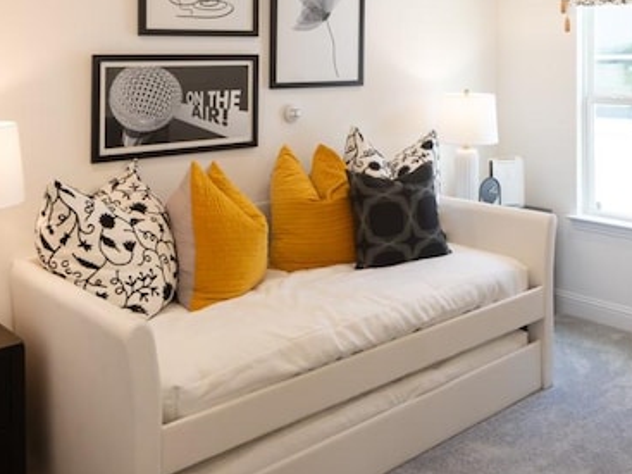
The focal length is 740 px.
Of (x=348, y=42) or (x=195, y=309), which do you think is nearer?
(x=195, y=309)

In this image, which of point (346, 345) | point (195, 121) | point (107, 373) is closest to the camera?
point (107, 373)

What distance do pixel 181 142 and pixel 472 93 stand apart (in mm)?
1742

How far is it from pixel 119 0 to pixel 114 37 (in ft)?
0.48

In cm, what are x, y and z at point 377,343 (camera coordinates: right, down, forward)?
(23, 39, 273)

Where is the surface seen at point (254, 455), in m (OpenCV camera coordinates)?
(-0.19, 0.69, 2.40)

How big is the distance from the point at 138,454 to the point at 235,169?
65.9 inches

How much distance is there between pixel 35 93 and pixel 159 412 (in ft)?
4.74

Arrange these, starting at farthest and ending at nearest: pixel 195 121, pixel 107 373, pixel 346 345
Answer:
pixel 195 121, pixel 346 345, pixel 107 373

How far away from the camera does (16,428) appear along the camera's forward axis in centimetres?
248

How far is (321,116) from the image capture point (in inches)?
149

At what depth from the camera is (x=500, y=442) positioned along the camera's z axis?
9.62ft

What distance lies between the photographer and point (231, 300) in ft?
9.60

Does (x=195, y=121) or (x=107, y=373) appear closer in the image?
(x=107, y=373)

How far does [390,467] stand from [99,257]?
4.25ft

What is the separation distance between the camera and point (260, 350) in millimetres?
2435

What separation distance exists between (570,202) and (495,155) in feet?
2.04

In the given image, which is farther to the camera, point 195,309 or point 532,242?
point 532,242

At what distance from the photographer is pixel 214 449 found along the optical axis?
2.28 m

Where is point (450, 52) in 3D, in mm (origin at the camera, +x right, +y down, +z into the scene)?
(801, -1101, 4348)

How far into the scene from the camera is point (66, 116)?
301cm

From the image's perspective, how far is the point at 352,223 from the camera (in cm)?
346

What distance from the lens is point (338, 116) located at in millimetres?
3859
